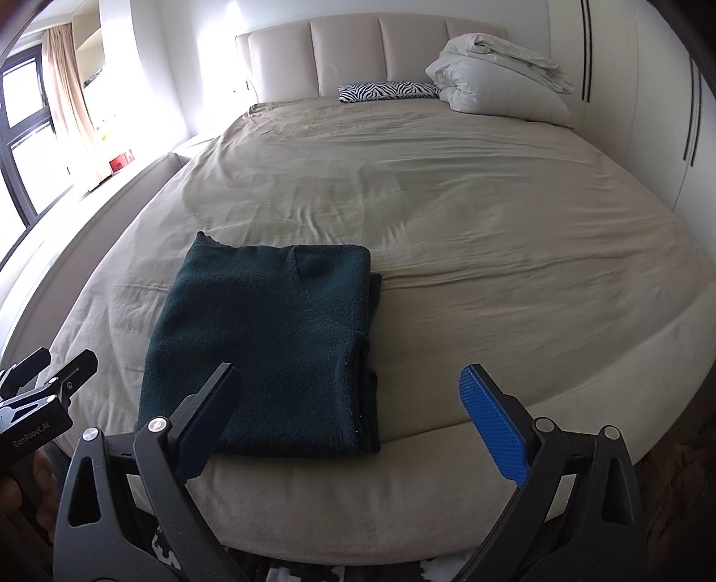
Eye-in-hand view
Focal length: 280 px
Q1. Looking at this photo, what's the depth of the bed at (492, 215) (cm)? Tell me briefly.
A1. The bed at (492, 215) lies at roughly 42.4 cm from the camera.

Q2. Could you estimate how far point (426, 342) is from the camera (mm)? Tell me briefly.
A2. Point (426, 342) sits 276 mm from the camera.

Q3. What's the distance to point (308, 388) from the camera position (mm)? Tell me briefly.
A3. Point (308, 388) is at a depth of 251 mm.

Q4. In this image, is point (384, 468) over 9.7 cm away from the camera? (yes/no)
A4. yes

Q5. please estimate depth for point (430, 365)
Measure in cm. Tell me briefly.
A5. Point (430, 365) is at a depth of 25.8 cm.

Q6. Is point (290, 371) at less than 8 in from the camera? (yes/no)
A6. no

